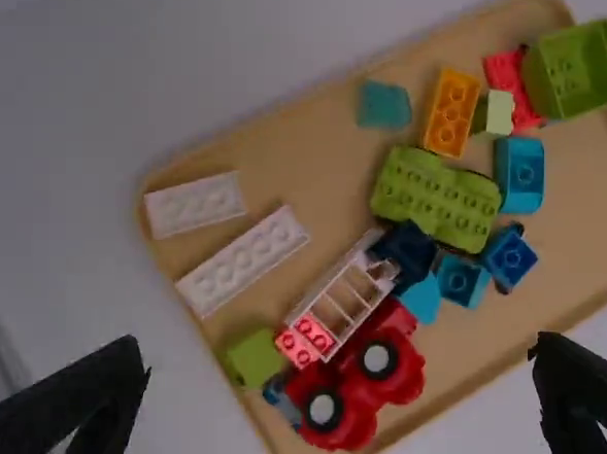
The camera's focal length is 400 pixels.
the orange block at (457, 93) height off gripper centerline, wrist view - up by 16 mm
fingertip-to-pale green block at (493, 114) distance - 272 mm
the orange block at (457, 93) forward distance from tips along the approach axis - 257 mm
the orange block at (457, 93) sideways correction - right by 93 mm
